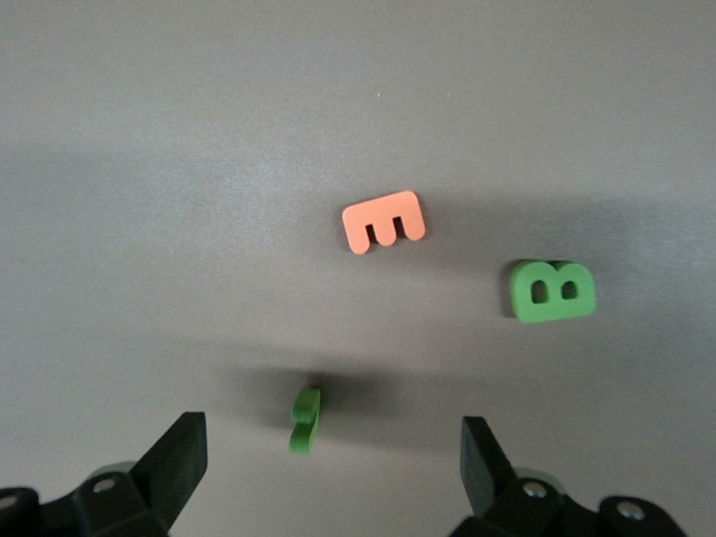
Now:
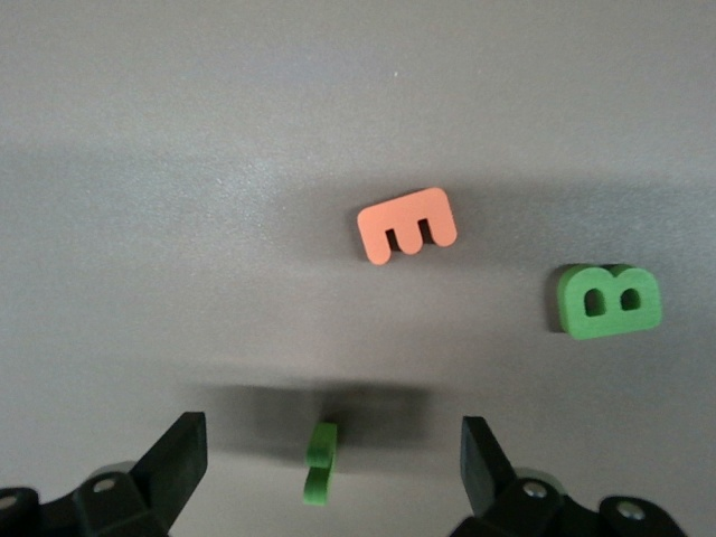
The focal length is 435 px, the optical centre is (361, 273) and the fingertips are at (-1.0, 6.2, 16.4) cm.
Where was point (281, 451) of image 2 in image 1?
[270, 412]
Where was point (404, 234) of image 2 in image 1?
[381, 229]
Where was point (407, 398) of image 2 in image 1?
[381, 371]
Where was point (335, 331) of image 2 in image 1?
[321, 311]
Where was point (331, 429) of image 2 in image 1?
[315, 393]
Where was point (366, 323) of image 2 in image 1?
[347, 304]
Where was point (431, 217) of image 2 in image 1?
[404, 216]
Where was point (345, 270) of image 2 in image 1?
[331, 258]
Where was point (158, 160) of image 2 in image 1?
[176, 160]
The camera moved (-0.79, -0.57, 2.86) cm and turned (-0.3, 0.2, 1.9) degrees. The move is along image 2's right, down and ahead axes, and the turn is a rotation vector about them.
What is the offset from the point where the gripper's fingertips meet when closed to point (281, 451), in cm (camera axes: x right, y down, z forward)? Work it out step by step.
Same point in image 1: (270, 412)
Lens distortion: small
With the camera's turn undone = (270, 412) rotated by (0.3, -0.2, -1.9) degrees = (273, 413)
Shift in y = 413 - 451 = -38 px
Pixels from centre = 413 - 273 = 140 px
Depth = (focal length × move down - pixels from centre × move ahead) / shift = (435 × (-0.57) - 140 × 2.86) / (-38) = (-247.95 - 400.4) / (-38) = -648.35 / (-38) = 17.1 cm
Right of the camera = (x - centre x) × depth / focal length = (281 - 361) × 17.1 / 435 = -3.1 cm
Down from the camera = (y - centre y) × depth / focal length = (451 - 273) × 17.1 / 435 = 7.0 cm
Offset = (right, down, depth) - fingertips = (-3.1, 7.0, 17.1) - (-1.0, 6.2, 16.4) = (-2.1, 0.8, 0.7) cm
Would closing now pinch that exact spot? maybe
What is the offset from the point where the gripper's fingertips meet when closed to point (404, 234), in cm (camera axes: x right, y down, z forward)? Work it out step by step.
Same point in image 1: (381, 229)
Lens distortion: small
With the camera's turn undone = (381, 229) rotated by (0.3, -0.2, -1.9) degrees = (378, 226)
Shift in x = 378 - 404 = -26 px
Pixels from centre = 378 - 361 = 17 px
Depth = (focal length × move right - pixels from centre × move ahead) / shift = (435 × (-0.79) - 17 × 2.86) / (-26) = (-343.65 - 48.62) / (-26) = -392.27 / (-26) = 15.1 cm
Right of the camera = (x - centre x) × depth / focal length = (404 - 361) × 15.1 / 435 = 1.5 cm
Down from the camera = (y - centre y) × depth / focal length = (234 - 273) × 15.1 / 435 = -1.4 cm
Offset = (right, down, depth) - fingertips = (1.5, -1.4, 15.1) - (-1.0, 6.2, 16.4) = (2.5, -7.6, -1.3) cm
Would closing now pinch that exact spot? no
